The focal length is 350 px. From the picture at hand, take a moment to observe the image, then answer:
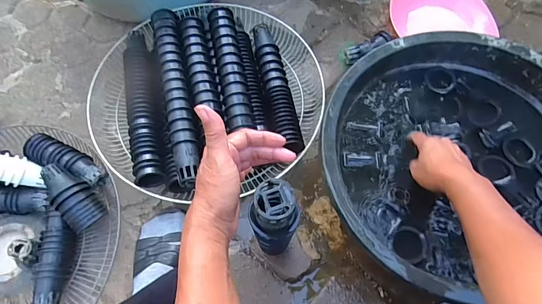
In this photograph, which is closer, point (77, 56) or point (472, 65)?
point (472, 65)

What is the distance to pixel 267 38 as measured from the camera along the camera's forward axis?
72.4 centimetres

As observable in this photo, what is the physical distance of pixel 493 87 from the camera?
604mm

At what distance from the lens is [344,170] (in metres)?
0.530

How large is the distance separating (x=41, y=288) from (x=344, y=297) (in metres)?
0.479

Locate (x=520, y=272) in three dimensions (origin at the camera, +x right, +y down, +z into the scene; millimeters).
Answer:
(207, 100, 289)

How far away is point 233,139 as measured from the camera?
0.350 meters

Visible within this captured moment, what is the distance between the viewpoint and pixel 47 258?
1.815 ft

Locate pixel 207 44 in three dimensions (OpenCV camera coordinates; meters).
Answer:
(-0.124, -0.212, 0.690)

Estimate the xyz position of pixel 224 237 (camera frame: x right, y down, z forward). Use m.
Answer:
(-0.041, 0.075, 0.308)

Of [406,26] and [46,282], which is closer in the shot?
[46,282]

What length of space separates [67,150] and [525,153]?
0.761 metres

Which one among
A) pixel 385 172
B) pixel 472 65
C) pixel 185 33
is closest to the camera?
pixel 385 172

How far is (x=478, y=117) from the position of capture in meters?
0.585

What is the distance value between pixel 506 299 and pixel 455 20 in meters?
0.696

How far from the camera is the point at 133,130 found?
2.017 ft

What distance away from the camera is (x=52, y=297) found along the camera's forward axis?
1.761 feet

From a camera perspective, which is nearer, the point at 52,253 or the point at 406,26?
the point at 52,253

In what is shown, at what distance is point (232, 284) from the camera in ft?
0.975

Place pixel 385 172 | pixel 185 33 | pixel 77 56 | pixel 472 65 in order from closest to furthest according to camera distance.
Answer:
pixel 385 172 < pixel 472 65 < pixel 185 33 < pixel 77 56

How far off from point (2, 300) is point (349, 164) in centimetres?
60.4

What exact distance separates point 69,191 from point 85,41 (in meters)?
0.399

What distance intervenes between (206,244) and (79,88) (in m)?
0.611
